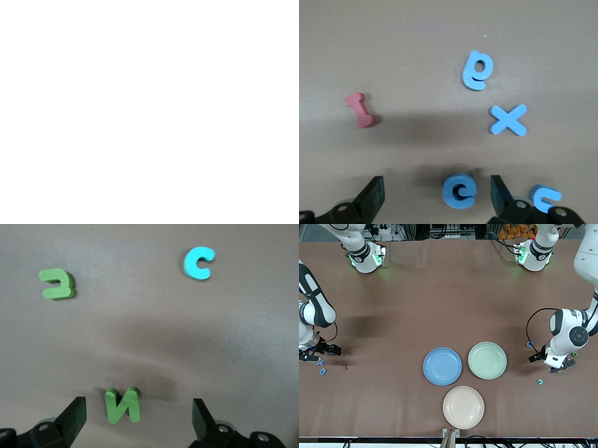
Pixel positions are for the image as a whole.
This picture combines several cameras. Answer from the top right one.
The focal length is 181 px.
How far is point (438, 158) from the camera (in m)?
0.172
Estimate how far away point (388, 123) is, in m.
0.172
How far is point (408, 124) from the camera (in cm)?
17.2
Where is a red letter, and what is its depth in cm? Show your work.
Location: (360, 110)
Endpoints: (352, 94), (369, 126)
Size in pixels = sqrt((369 - 352)**2 + (126 - 94)**2) = 36 px
Actual size ~ 3.3 cm
Distance from the camera = focal length * actual size / size in pixels = 181 * 3.3 / 36 = 16.6 cm
